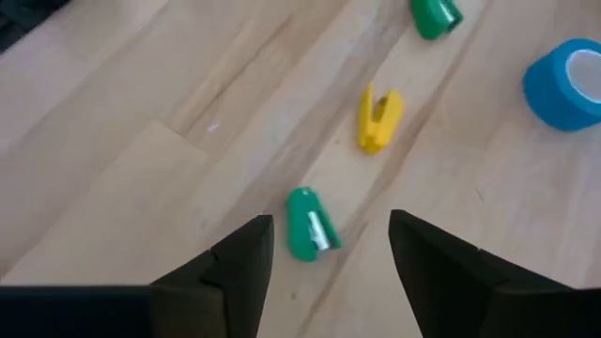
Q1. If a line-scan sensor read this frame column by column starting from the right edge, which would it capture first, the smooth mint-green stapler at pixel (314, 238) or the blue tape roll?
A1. the blue tape roll

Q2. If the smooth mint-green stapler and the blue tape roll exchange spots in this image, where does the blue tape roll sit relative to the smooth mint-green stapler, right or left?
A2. left

